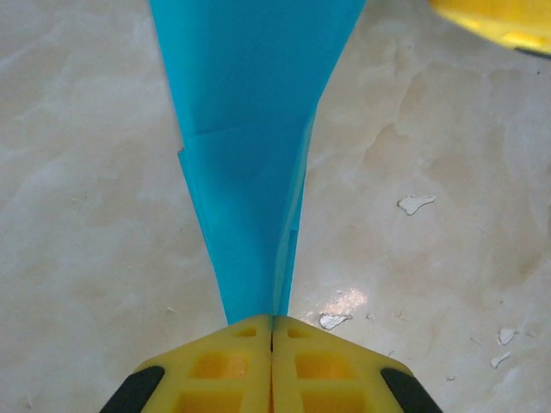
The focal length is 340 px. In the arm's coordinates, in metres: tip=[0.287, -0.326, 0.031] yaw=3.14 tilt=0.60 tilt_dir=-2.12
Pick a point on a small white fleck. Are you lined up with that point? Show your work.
Small white fleck: pixel (330, 322)
Spot straight below the gripper: (256, 318)
Error right in the image ≈ 0.026 m
Error up in the image ≈ -0.003 m
Image right, in the arm's axes = (cos(yaw), sin(yaw)) = (cos(3.14), sin(3.14)) = (-1.000, 0.002)
Image up, in the arm's axes = (-sin(yaw), cos(yaw)) = (-0.002, -1.000)
Move = error right × image right + error up × image up = 0.026 × (-1.000, 0.002) + (-0.003) × (-0.002, -1.000) = (-0.026, 0.003) m
Goal = tip + move = (0.287, -0.326) + (-0.026, 0.003) = (0.261, -0.323) m
Length of the move = √((-0.026)² + 0.003²) = 0.026 m
Lined up (within 0.02 m)? 0.026 ≥ 0.02, so no
